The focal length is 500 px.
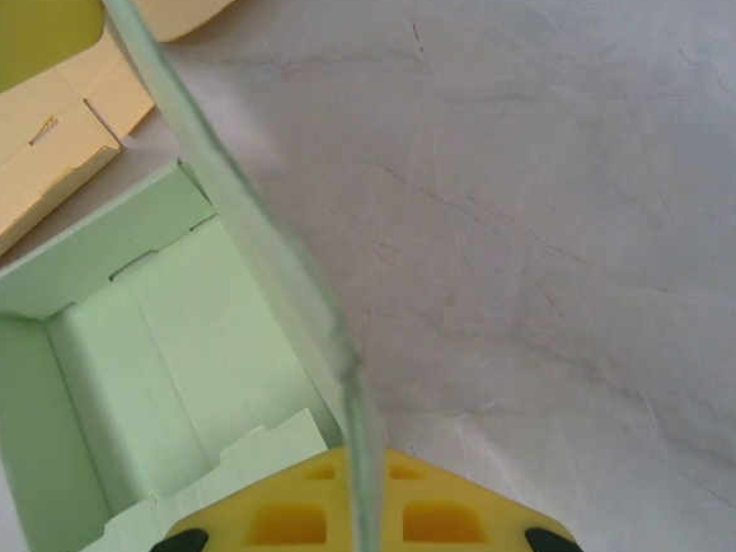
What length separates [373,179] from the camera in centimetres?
23.2

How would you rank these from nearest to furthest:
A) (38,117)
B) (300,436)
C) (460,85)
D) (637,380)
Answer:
(300,436)
(637,380)
(460,85)
(38,117)

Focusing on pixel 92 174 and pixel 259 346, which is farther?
pixel 92 174

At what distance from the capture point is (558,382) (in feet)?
0.645

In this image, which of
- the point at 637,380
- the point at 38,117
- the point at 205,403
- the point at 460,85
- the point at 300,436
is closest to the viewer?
the point at 300,436

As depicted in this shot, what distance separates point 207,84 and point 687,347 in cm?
25.3

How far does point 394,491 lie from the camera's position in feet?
0.237

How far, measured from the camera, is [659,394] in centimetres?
19.0

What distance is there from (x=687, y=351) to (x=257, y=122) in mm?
215

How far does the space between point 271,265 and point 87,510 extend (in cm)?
12.4

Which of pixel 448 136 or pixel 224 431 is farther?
pixel 448 136

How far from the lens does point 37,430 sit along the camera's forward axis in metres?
0.194

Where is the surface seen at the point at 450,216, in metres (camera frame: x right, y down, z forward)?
(0.036, -0.026, 0.222)

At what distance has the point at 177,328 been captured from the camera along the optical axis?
0.224 metres

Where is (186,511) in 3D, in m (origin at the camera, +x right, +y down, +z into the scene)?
(-0.060, 0.078, 0.161)

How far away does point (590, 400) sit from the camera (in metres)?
0.193

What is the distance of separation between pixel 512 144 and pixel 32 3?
0.181 meters

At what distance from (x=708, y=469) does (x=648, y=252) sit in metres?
0.084

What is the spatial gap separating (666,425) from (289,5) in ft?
0.869

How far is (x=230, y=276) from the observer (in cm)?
22.8

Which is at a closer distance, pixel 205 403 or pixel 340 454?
pixel 340 454

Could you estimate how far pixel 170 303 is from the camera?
228 millimetres

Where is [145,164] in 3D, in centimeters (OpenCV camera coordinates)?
(-11.4, -5.7, 25.4)
